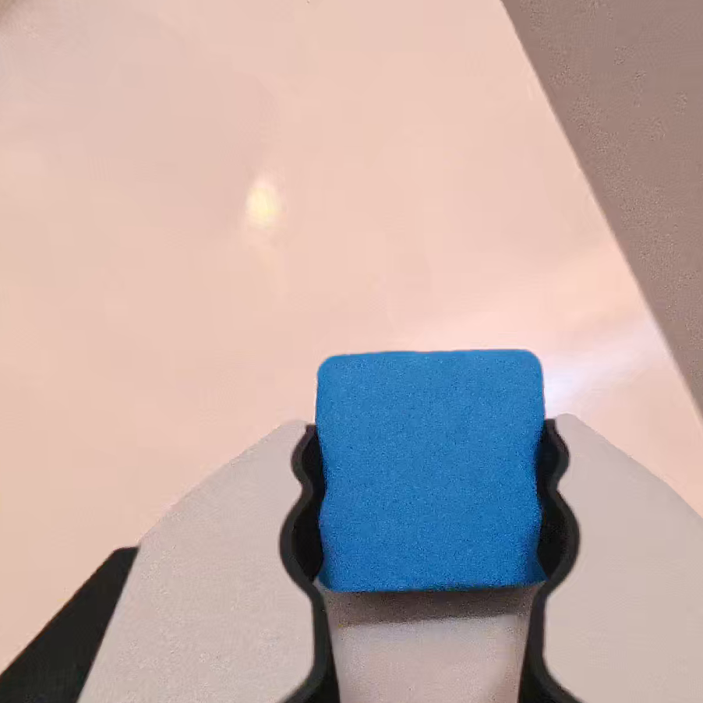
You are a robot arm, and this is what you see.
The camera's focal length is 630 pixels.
For this image, determine the depth of the spot at (x=579, y=505). Round it. It's roughly 0.09 m from the lens.
What's nearer the camera in this picture, the spot at (x=95, y=655) or the spot at (x=369, y=146)? It looks like the spot at (x=95, y=655) is nearer.
Next, the distance between the spot at (x=631, y=647) and the spot at (x=371, y=483). Round it. I get 0.07 m.
How much more depth does the spot at (x=541, y=197) have than the spot at (x=371, y=483)? Round it. Around 0.04 m deeper.
quick q: the spot at (x=631, y=647) farther from cam than the spot at (x=475, y=563)? No
